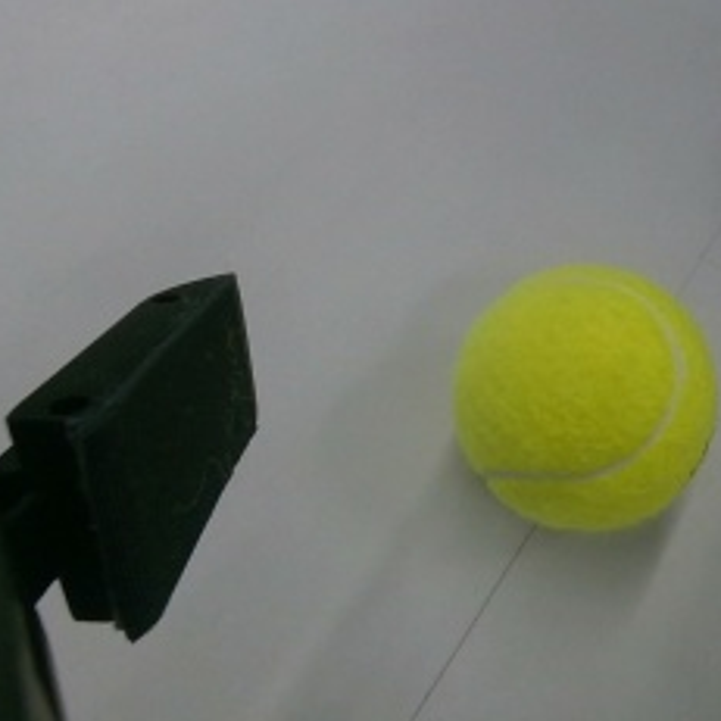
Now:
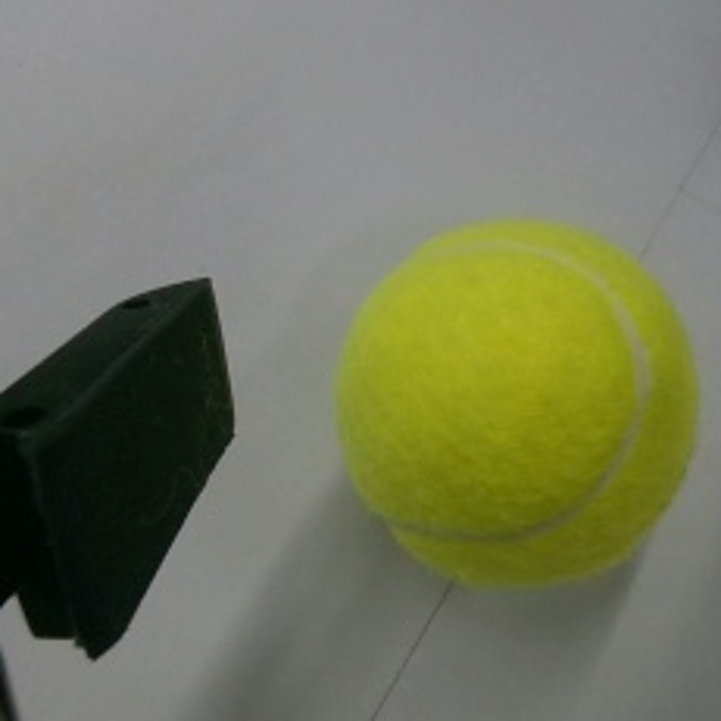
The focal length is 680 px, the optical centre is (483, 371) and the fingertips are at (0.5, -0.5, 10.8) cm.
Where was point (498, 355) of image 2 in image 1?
[583, 348]
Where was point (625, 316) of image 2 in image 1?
[668, 329]
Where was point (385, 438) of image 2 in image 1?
[500, 404]
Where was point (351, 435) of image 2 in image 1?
[472, 404]
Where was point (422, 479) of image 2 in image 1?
[527, 431]
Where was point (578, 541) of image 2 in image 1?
[633, 483]
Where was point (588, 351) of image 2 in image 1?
[644, 348]
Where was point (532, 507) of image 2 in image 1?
[603, 452]
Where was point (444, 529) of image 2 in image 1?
[539, 470]
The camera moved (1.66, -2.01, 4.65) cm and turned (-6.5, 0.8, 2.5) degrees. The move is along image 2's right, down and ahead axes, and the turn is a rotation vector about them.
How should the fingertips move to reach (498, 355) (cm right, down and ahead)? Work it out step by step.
Same point in image 1: (583, 348)
Lens distortion: small
With the camera's turn undone = (583, 348) rotated by (6.5, -0.8, -2.5) degrees = (572, 266)
Shift in y = 266 - 355 = -89 px
Pixels from centre = 266 - 371 = -105 px
Depth = (focal length * move down - pixels from centre * move ahead) / shift = (680 * (-2.01) - (-105) * 4.65) / (-89) = (-1366.8 - (-488.25)) / (-89) = -878.55 / (-89) = 9.9 cm
Right of the camera = (x - centre x) * depth / focal length = (498 - 483) * 9.9 / 680 = 0.2 cm
Down from the camera = (y - centre y) * depth / focal length = (355 - 371) * 9.9 / 680 = -0.2 cm
From the fingertips = (right, down, depth) - fingertips = (0.2, -0.2, 9.9) - (0.5, -0.5, 10.8) = (-0.3, 0.3, -0.9) cm
Between the fingers? yes
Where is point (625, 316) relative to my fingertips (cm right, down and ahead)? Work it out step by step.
Same point in image 1: (668, 329)
Lens distortion: small
With the camera's turn undone = (668, 329) rotated by (6.5, -0.8, -2.5) degrees = (657, 243)
Shift in y = 243 - 316 = -73 px
Pixels from centre = 243 - 371 = -128 px
Depth = (focal length * move down - pixels from centre * move ahead) / shift = (680 * (-2.01) - (-128) * 4.65) / (-73) = (-1366.8 - (-595.2)) / (-73) = -771.6 / (-73) = 10.6 cm
Right of the camera = (x - centre x) * depth / focal length = (625 - 483) * 10.6 / 680 = 2.2 cm
Down from the camera = (y - centre y) * depth / focal length = (316 - 371) * 10.6 / 680 = -0.9 cm
From the fingertips = (right, down, depth) - fingertips = (2.2, -0.9, 10.6) - (0.5, -0.5, 10.8) = (1.7, -0.4, -0.2) cm
Between the fingers? yes
